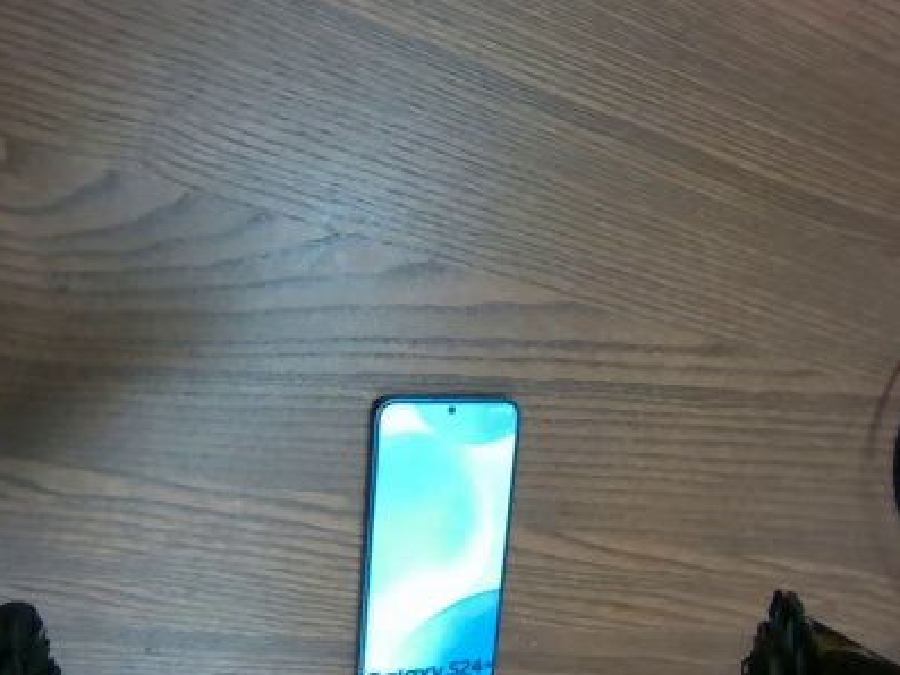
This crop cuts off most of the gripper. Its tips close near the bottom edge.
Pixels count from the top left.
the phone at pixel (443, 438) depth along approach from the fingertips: 23.8 centimeters
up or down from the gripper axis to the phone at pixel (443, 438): down
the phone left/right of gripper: right
